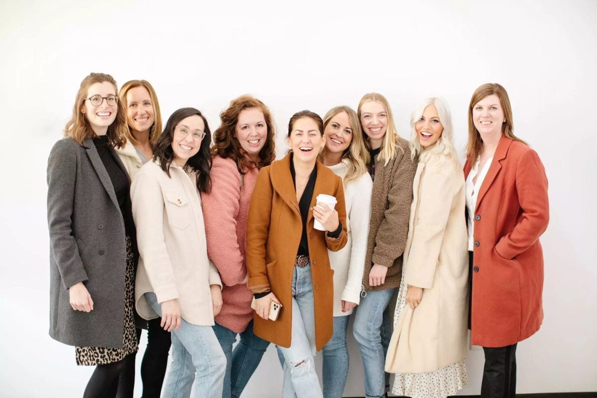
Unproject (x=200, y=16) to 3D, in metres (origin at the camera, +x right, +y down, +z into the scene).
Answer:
(-0.68, -1.27, 2.88)

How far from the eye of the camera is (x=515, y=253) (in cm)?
226

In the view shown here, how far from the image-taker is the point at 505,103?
2404 millimetres

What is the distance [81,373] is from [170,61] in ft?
7.70

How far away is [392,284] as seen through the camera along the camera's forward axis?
2488 millimetres

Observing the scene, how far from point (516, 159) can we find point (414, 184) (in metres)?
0.56

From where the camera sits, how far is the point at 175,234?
2014 mm

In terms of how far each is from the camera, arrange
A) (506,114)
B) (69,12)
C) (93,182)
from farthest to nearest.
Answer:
(69,12) → (506,114) → (93,182)

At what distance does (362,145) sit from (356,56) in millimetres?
792

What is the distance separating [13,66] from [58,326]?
197 centimetres

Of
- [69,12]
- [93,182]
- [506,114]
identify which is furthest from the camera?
[69,12]

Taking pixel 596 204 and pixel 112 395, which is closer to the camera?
pixel 112 395

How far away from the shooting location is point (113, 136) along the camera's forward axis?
2131 millimetres

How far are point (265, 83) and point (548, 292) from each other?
258 cm

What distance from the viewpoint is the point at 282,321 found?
2102 millimetres

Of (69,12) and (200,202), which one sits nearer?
(200,202)

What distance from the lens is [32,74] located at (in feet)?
9.39

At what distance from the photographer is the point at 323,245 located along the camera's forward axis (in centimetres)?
221

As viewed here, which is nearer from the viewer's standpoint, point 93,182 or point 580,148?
point 93,182

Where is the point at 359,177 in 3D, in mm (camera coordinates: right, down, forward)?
(358, -125, 2459)

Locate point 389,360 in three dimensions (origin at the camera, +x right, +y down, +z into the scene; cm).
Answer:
(55, 97, 250)

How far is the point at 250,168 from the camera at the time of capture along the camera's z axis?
7.90 ft

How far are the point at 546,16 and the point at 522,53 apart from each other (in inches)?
12.4
